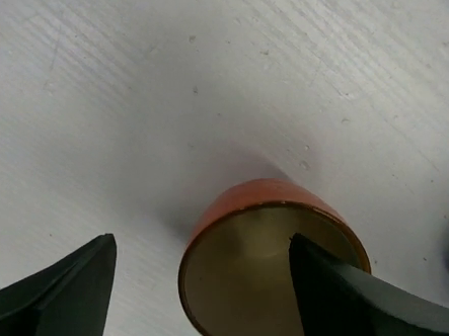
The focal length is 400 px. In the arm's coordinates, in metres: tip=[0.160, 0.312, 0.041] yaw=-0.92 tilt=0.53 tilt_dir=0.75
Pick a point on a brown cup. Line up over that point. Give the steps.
Brown cup: at (237, 248)
Going straight down, the gripper lands at: (204, 203)
Offset right in the picture ≈ 0.015 m
Offset up in the picture ≈ -0.019 m
Picture right, in the arm's axes = (cos(yaw), sin(yaw)) = (cos(-0.92), sin(-0.92)) = (0.606, -0.796)
Picture up, in the arm's axes = (-sin(yaw), cos(yaw)) = (0.796, 0.606)
Move = offset right · picture right + offset up · picture up = 0.015 · (0.606, -0.796) + (-0.019) · (0.796, 0.606) = (-0.006, -0.023) m
Target = tip + move = (0.160, 0.312) + (-0.006, -0.023) = (0.154, 0.289) m
Distance to move = √((-0.006)² + (-0.023)²) = 0.024 m
Lined up already (within 0.02 m)? 0.024 ≥ 0.02, so no
